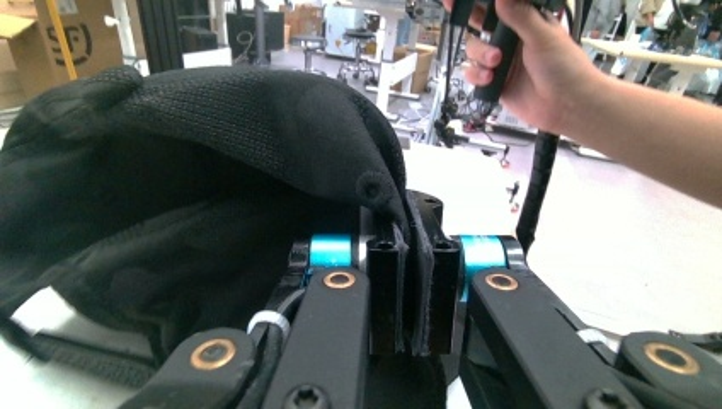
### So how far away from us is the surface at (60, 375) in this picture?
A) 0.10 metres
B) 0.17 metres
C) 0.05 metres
B

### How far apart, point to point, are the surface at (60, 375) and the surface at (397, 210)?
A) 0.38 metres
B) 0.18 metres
B

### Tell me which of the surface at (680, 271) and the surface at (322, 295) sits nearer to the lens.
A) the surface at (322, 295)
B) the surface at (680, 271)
A

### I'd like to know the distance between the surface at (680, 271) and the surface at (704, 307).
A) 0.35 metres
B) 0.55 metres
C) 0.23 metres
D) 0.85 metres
C

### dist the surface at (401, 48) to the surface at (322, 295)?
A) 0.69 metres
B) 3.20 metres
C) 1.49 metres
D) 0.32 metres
B

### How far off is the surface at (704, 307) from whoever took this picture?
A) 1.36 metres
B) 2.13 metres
A

